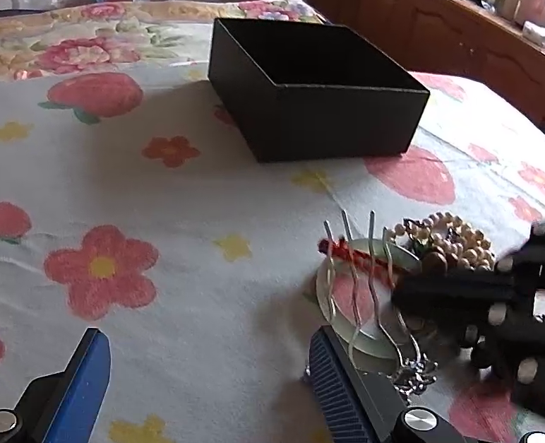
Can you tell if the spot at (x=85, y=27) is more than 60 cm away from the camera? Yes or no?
yes
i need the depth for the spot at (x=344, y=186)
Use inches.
around 11.1 in
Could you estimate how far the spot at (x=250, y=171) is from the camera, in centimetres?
around 27.3 cm
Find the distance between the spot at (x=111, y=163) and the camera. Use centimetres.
around 25.3 cm
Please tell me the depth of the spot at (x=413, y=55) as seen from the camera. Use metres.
around 1.678 m
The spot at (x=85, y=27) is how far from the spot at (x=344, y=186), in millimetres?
around 1155 mm
